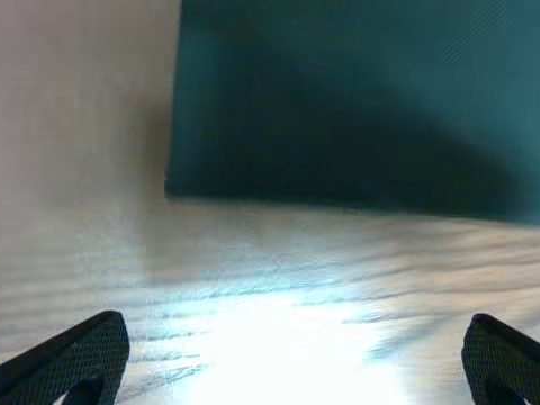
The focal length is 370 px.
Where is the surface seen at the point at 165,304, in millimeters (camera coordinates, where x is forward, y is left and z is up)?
(165, 46, -45)

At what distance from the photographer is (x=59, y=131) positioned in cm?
16.0

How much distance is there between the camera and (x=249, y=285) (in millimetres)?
166

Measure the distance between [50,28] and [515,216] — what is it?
22.7 centimetres

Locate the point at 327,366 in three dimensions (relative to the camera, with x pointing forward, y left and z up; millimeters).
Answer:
(169, -27, -77)

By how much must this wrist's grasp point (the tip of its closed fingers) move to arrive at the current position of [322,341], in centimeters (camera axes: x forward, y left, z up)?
(7.3, -1.9, -3.1)

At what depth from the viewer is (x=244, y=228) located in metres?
0.17

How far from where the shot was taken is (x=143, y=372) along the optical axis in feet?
0.54

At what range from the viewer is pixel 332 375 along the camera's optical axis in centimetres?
16.9

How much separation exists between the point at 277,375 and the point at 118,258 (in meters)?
0.09

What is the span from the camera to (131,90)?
6.33 inches

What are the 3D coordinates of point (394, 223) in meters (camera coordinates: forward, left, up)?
(0.168, -0.058, -0.010)

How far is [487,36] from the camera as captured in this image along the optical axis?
164 millimetres

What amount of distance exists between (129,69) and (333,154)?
0.10 m

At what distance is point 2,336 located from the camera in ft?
0.53

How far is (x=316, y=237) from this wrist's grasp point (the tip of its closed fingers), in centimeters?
7.5

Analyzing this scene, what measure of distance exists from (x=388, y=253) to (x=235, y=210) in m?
0.07

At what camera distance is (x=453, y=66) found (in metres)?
0.16

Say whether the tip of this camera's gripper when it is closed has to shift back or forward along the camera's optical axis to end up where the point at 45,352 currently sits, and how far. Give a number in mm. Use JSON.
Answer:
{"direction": "back", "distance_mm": 22}

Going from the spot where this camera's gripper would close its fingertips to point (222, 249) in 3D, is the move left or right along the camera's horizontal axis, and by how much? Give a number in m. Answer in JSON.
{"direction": "left", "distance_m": 0.026}

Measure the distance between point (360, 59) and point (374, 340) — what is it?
13.0 centimetres

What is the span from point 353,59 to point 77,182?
13.3 cm
